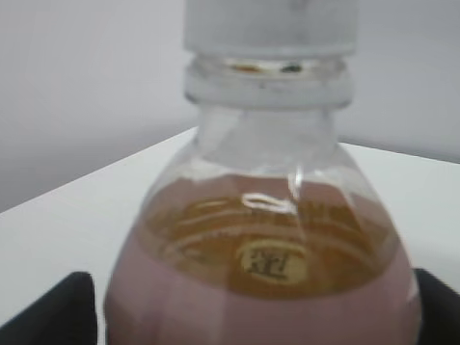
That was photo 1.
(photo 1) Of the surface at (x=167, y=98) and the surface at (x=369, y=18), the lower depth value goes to the surface at (x=369, y=18).
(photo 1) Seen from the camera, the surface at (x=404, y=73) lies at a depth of 616 mm.
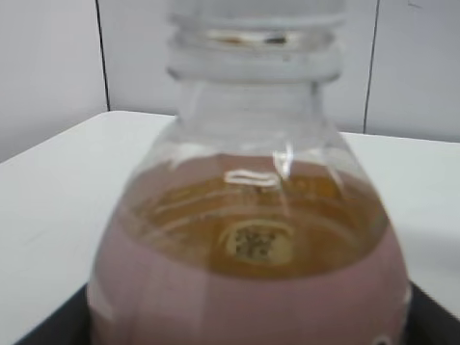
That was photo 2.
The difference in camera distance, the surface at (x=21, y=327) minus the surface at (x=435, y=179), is -182 mm.
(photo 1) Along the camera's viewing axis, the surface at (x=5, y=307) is 343 mm out.
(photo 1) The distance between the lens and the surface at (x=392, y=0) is 593 mm.
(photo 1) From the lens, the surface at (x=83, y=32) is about 590 mm away.
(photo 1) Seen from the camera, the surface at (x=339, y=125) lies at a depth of 684 mm.
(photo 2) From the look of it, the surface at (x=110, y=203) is 462 mm from the camera.
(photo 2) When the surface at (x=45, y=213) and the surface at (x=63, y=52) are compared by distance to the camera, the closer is the surface at (x=45, y=213).
